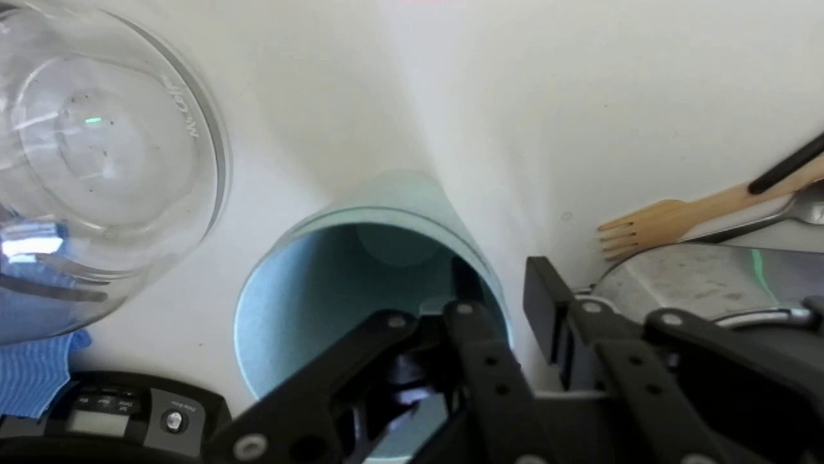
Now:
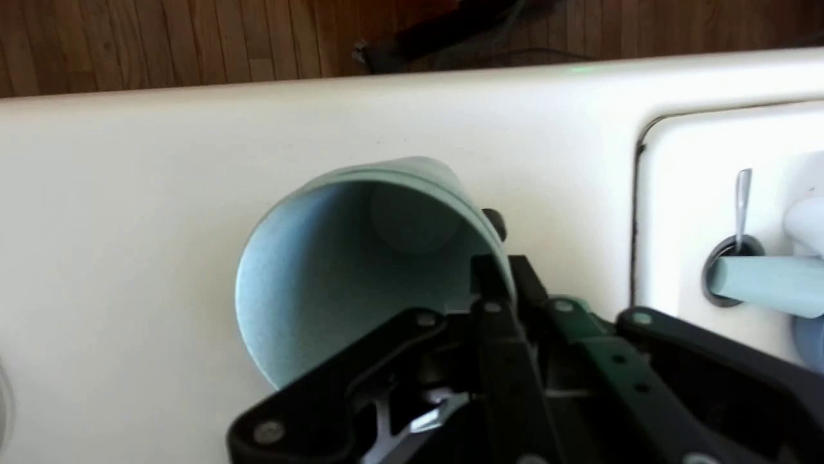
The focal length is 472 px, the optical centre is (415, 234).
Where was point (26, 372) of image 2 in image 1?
[244, 133]
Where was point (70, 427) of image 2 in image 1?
[280, 216]
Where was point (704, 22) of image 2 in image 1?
out of view
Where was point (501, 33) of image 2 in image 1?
out of view
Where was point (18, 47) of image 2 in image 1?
out of view
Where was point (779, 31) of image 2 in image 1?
out of view
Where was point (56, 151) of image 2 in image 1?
out of view
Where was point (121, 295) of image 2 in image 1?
[372, 53]
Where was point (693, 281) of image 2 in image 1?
out of view
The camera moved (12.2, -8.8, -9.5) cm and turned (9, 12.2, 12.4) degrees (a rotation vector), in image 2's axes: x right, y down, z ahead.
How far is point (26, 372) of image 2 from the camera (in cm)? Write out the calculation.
Match in image 1: (244, 133)
Lens distortion: small
Without the rotation = (244, 133) rotated by (-9, -12.2, -12.4) degrees = (111, 255)
Shift in y = 255 - 372 = -117 px
Pixels from centre = 255 - 234 = 21 px
Depth = (focal length * move down - pixels from centre * move ahead) / shift = (472 * (-8.8) - 21 * (-9.5)) / (-117) = (-4153.6 - (-199.5)) / (-117) = -3954.1 / (-117) = 33.8 cm
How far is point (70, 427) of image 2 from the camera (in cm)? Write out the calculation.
Match in image 1: (280, 216)
Lens distortion: small
Without the rotation = (280, 216) rotated by (-9, -12.2, -12.4) degrees = (168, 336)
Shift in x = 168 - 70 = 98 px
Pixels from centre = 168 - 415 = -247 px
Depth = (focal length * move right - pixels from centre * move ahead) / shift = (472 * 12.2 - (-247) * (-9.5)) / 98 = (5758.4 - 2346.5) / 98 = 3411.9 / 98 = 34.8 cm
